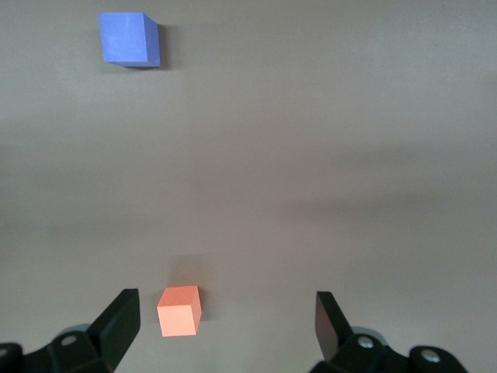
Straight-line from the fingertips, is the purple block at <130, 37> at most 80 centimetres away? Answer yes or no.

yes

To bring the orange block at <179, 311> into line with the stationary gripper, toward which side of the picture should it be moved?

right

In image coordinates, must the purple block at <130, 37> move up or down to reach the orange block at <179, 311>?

down

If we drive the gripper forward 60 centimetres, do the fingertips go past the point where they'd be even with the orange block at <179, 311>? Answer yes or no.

yes

